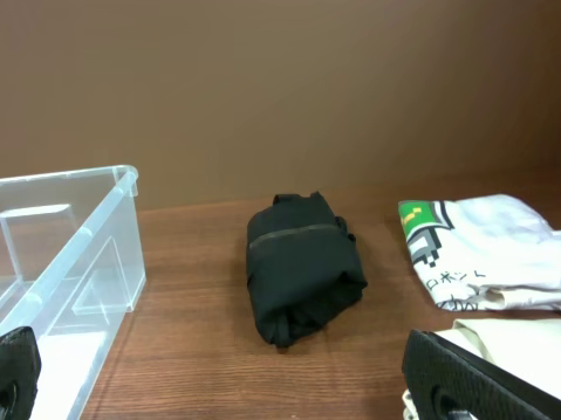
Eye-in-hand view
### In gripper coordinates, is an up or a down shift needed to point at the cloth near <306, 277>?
down

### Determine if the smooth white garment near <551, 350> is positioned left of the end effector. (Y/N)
N

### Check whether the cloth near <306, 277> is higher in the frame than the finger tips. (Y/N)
Y

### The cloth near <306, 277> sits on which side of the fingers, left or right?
right

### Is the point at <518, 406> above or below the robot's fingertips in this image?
below

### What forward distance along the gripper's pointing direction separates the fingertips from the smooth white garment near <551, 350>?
approximately 99 mm

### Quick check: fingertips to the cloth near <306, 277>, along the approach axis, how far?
approximately 196 mm

